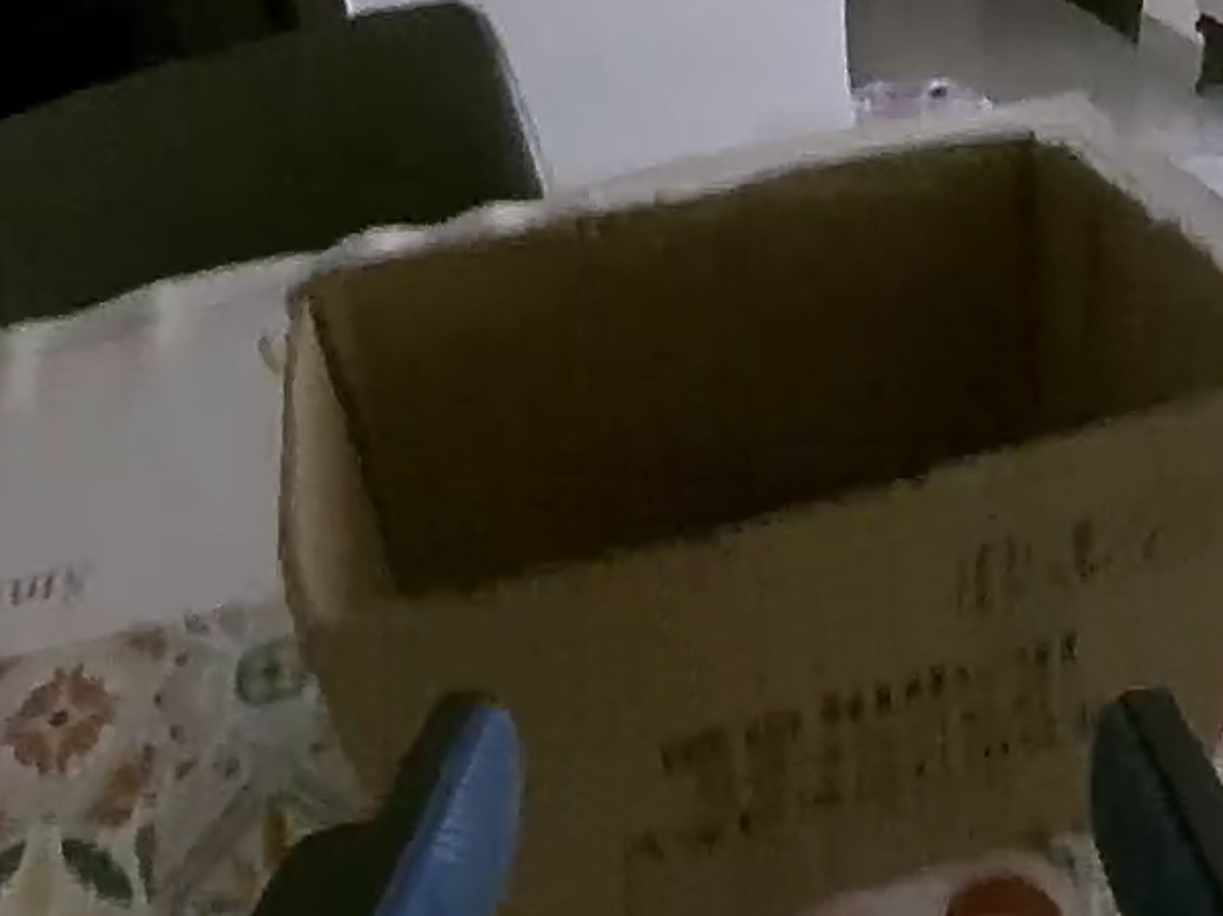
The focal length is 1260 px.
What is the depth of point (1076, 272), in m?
0.38
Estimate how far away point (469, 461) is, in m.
0.38
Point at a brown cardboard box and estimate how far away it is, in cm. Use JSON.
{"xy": [720, 414], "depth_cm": 39.7}
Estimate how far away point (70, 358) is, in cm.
60.8
